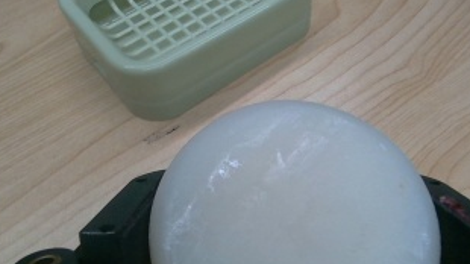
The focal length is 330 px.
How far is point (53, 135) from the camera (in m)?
0.164
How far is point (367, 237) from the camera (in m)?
0.059
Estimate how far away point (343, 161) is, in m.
0.063
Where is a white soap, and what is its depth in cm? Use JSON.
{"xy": [296, 237], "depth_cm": 5.9}
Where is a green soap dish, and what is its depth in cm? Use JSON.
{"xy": [187, 47], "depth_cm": 14.9}
